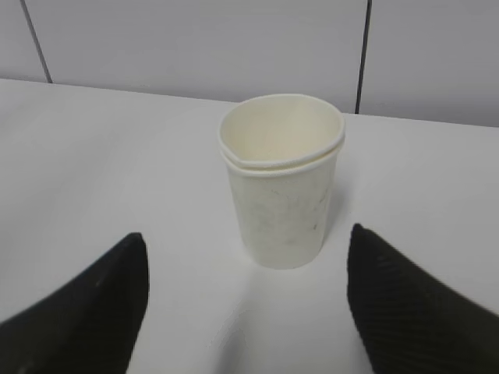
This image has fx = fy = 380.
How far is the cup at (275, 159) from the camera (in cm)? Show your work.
Physical size ≈ 10.5 cm
Edge pixels: (255, 260), (289, 94)
Size in pixels = √((289 - 255)² + (260 - 94)²) = 169 px
Depth = focal length · physical size / size in pixels = 380 · 10.5 / 169 = 23.6 cm
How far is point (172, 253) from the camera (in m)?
0.253
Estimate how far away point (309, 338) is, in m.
0.199
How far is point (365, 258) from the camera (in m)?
0.104
